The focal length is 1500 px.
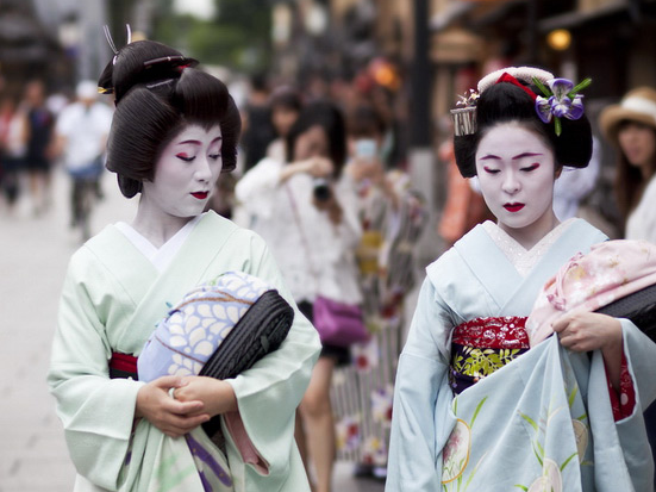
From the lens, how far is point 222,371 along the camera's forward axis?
3.24 metres

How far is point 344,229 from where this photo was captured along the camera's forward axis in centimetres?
658

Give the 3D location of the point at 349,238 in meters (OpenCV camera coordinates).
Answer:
(0.09, -0.03, 6.59)

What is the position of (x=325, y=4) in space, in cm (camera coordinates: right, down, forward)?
(-13, -1291, 8036)

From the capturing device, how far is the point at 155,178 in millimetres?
3422

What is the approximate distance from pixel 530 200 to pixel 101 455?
3.65 feet

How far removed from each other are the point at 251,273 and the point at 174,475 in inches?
20.0

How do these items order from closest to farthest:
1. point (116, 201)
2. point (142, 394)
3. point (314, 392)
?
point (142, 394), point (314, 392), point (116, 201)

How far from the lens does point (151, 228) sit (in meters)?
3.45

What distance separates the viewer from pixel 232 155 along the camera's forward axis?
3610 mm

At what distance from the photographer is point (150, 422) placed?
3239 mm

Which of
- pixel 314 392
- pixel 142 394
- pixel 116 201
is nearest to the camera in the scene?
pixel 142 394

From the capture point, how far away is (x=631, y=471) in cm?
335

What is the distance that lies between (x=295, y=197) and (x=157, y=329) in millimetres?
3317

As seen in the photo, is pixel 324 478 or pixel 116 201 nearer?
pixel 324 478

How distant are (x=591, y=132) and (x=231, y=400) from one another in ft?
3.54

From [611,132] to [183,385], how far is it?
3.48 meters

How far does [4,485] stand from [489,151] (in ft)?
13.8

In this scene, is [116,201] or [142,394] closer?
[142,394]

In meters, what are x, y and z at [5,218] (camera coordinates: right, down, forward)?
(-5.25, -0.45, 24.23)

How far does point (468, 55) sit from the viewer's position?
26336 millimetres

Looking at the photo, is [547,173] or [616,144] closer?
[547,173]

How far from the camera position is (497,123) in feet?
11.3
